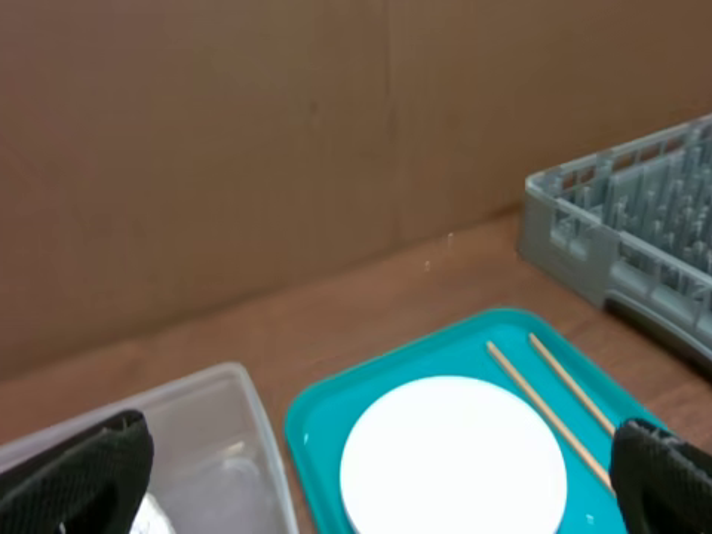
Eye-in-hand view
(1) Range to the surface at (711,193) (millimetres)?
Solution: 641
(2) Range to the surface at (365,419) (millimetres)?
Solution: 449
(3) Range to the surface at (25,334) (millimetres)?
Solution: 587
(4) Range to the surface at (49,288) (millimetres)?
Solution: 568
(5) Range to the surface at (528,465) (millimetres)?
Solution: 402
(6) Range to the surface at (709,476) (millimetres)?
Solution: 66
